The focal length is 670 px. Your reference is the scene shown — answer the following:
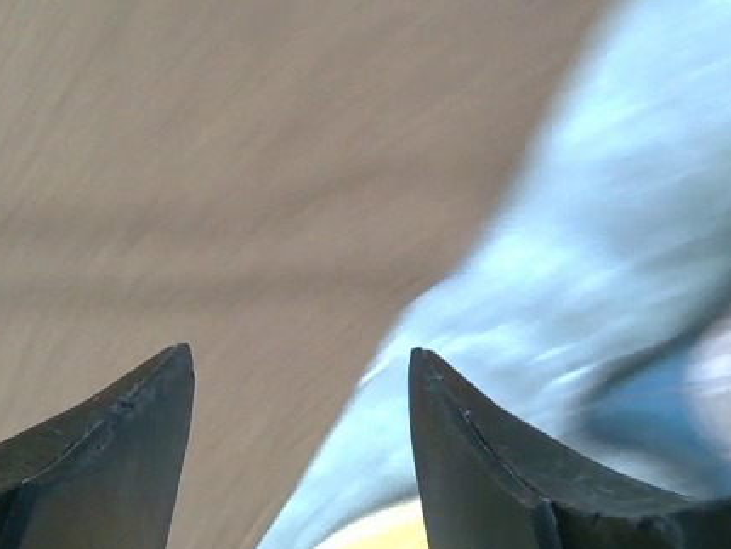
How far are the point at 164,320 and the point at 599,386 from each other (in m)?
0.21

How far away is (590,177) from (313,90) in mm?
123

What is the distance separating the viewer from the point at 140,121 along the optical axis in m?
0.29

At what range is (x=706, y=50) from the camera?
0.27m

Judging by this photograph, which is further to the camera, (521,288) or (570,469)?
(521,288)

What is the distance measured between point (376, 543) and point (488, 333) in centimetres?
11.6

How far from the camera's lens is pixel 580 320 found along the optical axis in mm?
312

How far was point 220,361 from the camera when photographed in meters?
0.33

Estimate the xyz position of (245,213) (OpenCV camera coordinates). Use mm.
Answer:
(-55, -28, 303)

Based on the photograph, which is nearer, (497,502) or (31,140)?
(497,502)

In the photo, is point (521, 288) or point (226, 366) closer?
point (521, 288)

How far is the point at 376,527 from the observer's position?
12.76 inches

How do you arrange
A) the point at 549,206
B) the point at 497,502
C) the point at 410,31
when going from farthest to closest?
the point at 549,206 → the point at 410,31 → the point at 497,502

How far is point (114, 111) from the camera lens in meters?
0.29

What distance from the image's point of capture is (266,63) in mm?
282

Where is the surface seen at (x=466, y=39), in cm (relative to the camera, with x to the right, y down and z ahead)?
(4.1, -9.5, 27.5)

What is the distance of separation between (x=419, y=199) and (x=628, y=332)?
0.11 m

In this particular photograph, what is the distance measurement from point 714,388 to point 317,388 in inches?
7.02

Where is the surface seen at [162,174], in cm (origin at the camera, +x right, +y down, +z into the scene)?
(-9.2, -4.6, 29.9)

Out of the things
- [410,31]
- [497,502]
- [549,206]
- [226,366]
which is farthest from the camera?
[226,366]

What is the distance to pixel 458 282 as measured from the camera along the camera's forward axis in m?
0.31

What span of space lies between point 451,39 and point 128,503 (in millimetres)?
231

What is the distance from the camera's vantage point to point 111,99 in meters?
0.29
